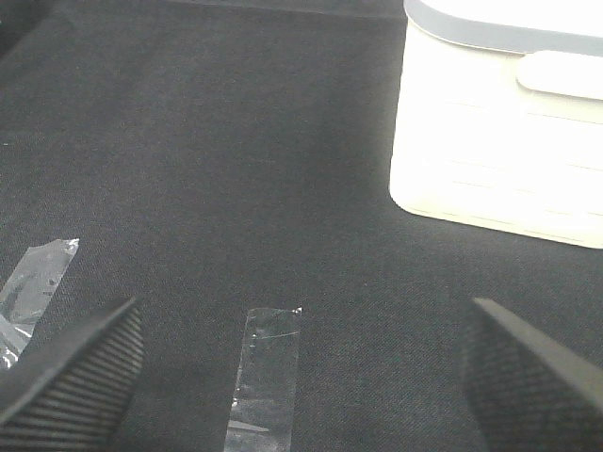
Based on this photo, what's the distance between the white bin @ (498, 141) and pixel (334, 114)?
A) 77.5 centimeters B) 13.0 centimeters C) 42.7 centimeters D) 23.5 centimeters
D)
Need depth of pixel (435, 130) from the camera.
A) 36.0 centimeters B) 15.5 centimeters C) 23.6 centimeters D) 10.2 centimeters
A)
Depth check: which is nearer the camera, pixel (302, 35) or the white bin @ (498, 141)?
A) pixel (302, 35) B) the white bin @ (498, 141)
B)
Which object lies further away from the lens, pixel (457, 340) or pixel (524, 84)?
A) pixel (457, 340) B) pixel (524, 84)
A)
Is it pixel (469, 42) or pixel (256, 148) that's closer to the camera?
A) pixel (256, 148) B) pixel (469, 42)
B)
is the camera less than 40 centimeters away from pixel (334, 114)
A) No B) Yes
A)
